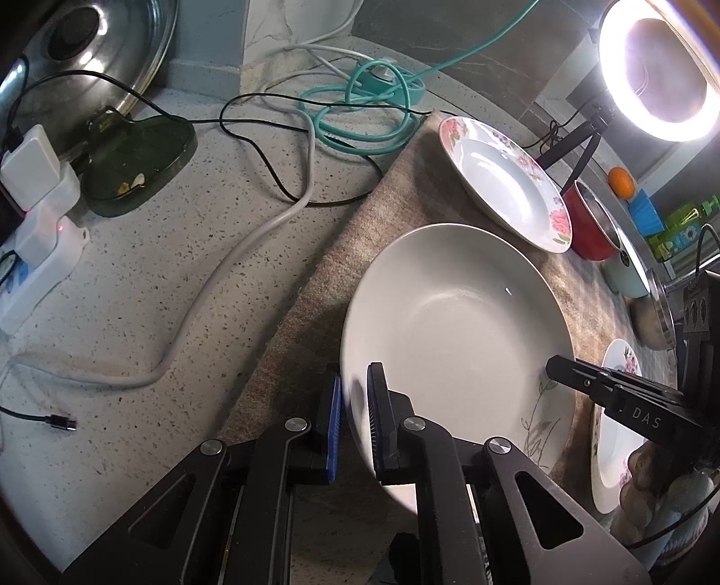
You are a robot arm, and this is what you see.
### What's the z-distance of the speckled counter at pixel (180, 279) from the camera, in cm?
That's 16.8 cm.

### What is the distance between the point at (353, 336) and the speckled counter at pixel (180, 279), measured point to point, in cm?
I get 13.3 cm.

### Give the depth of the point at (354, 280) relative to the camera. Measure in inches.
Maybe 6.8 in.

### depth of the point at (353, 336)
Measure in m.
0.127 m from the camera.

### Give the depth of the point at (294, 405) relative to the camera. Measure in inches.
The camera is 5.4 in from the point at (294, 405).

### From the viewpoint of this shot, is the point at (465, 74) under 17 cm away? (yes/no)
No.

